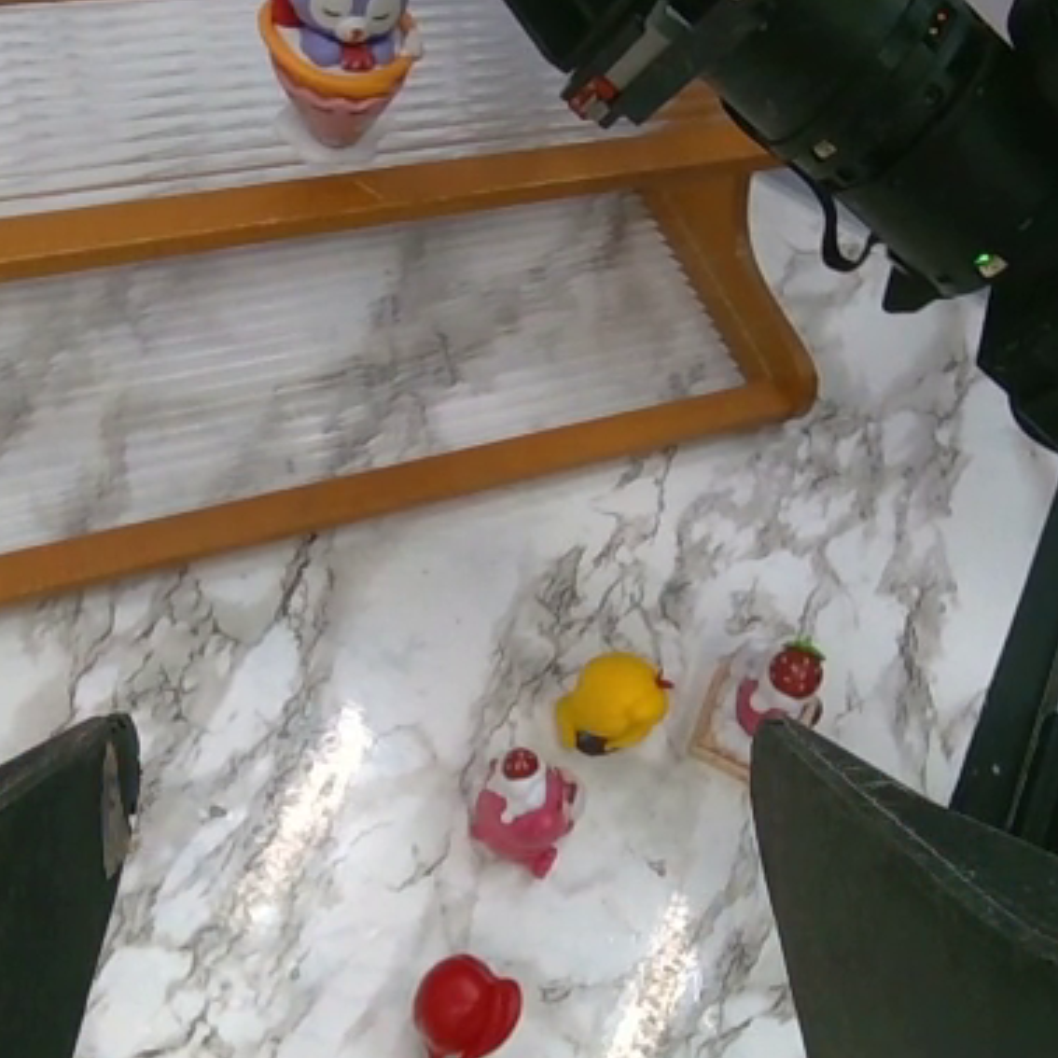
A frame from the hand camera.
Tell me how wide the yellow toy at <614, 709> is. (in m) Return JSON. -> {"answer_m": 0.036}
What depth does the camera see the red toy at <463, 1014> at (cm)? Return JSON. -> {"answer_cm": 37.6}
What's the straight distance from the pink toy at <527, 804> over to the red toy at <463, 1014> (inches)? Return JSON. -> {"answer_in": 3.0}
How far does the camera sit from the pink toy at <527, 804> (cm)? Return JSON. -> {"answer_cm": 40.4}
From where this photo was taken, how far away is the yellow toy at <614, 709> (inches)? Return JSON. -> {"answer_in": 17.2}
